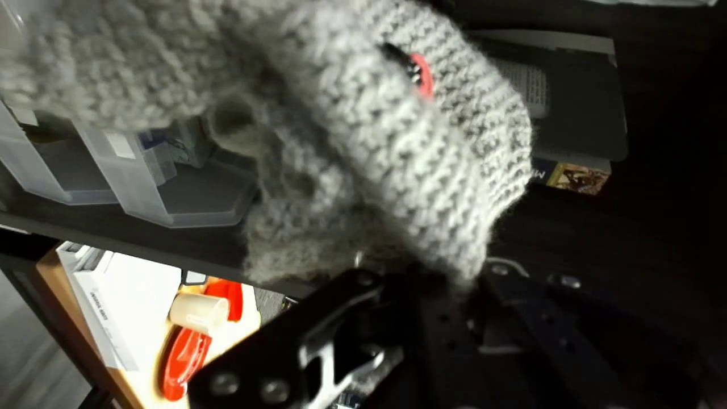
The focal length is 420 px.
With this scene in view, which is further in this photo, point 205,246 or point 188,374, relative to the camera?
point 188,374

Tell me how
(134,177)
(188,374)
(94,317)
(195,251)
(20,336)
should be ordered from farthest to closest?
(20,336)
(188,374)
(94,317)
(195,251)
(134,177)

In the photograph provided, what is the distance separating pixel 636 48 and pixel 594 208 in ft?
0.684

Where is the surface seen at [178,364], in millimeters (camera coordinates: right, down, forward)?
(-497, 430, 1115)

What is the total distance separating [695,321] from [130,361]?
91.7 cm

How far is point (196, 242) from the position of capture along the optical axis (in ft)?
1.392

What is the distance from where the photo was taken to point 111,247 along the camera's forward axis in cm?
43.3

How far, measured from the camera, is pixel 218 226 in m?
0.437

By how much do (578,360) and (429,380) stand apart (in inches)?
1.24

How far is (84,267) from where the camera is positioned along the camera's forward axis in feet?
2.154

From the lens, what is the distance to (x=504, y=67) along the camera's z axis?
468mm

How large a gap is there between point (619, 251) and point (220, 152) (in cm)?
45.2

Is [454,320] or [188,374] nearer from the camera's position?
[454,320]

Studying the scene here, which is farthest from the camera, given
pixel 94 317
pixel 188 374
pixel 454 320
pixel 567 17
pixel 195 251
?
pixel 188 374

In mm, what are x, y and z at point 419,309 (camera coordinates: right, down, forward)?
(13, 25, 99)

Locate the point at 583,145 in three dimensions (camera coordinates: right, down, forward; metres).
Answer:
(0.212, -0.057, 0.401)

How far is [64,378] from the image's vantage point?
2003 millimetres

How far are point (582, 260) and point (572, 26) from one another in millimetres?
283

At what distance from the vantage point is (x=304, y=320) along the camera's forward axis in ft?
0.330

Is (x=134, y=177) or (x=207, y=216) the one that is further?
(x=207, y=216)

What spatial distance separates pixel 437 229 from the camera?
116 mm

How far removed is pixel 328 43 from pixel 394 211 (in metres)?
0.046

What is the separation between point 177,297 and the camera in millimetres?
1038
